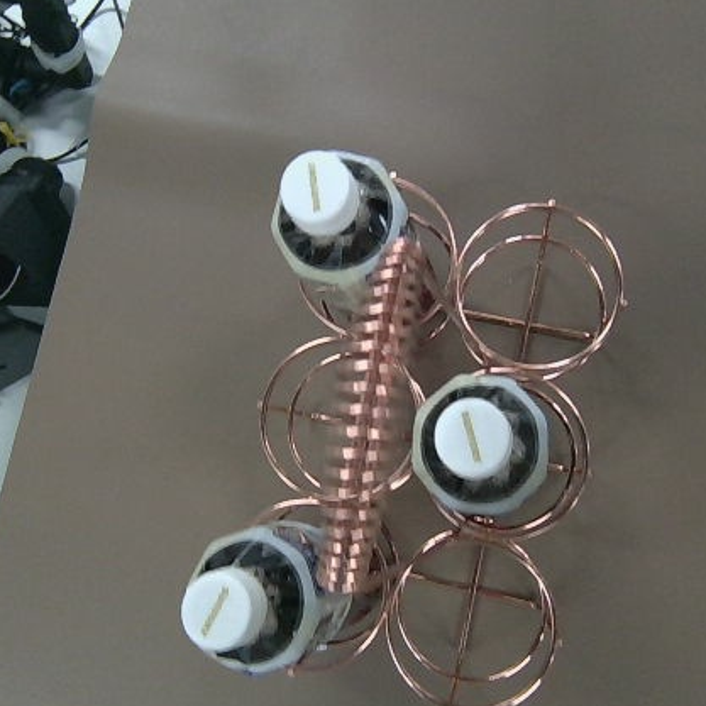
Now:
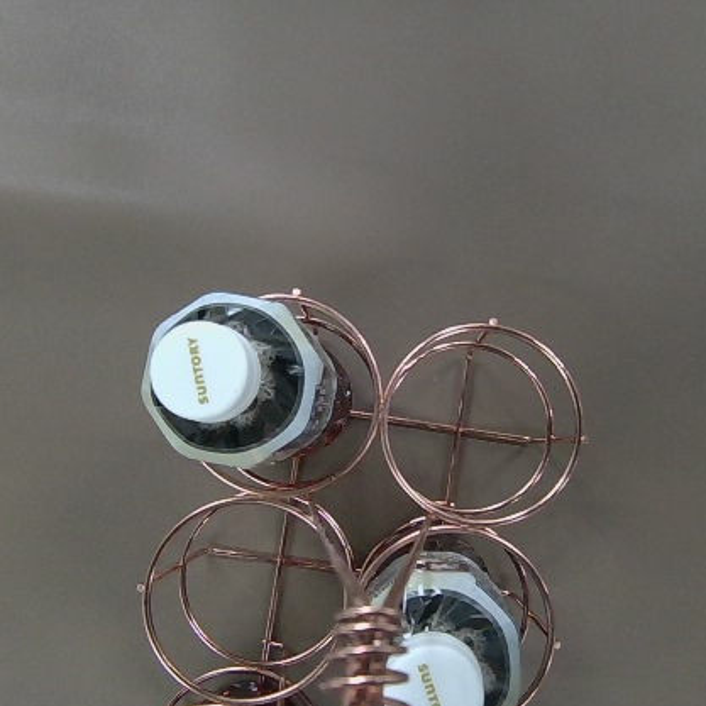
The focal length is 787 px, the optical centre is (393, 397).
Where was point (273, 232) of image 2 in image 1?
[381, 154]
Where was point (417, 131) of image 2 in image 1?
[508, 71]
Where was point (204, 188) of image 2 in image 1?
[326, 117]
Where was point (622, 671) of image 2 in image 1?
[662, 544]
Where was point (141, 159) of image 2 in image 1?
[277, 93]
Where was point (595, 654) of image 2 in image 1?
[638, 528]
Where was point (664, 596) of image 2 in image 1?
[705, 482]
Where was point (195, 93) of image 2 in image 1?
[324, 39]
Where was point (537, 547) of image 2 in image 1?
[592, 431]
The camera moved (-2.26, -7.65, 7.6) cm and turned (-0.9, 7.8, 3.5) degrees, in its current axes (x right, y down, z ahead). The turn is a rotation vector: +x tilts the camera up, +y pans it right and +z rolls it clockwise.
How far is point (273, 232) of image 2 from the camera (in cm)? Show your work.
Same point in image 1: (381, 154)
Lens distortion: small
With the camera's turn undone = (381, 154) rotated by (0.9, -7.8, -3.5) degrees = (257, 142)
Parallax in y = 142 - 232 = -90 px
Pixels from centre = 142 - 397 = -255 px
Depth = (focal length * move down - pixels from centre * move ahead) / parallax = (787 * (-7.65) - (-255) * 7.6) / (-90) = (-6020.55 - (-1938)) / (-90) = -4082.55 / (-90) = 45.4 cm
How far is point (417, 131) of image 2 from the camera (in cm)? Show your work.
Same point in image 1: (508, 71)
Lens distortion: small
With the camera's turn undone = (508, 71) rotated by (0.9, -7.8, -3.5) degrees = (380, 56)
Parallax in y = 56 - 131 = -75 px
Pixels from centre = 56 - 397 = -341 px
Depth = (focal length * move down - pixels from centre * move ahead) / parallax = (787 * (-7.65) - (-341) * 7.6) / (-75) = (-6020.55 - (-2591.6)) / (-75) = -3428.95 / (-75) = 45.7 cm
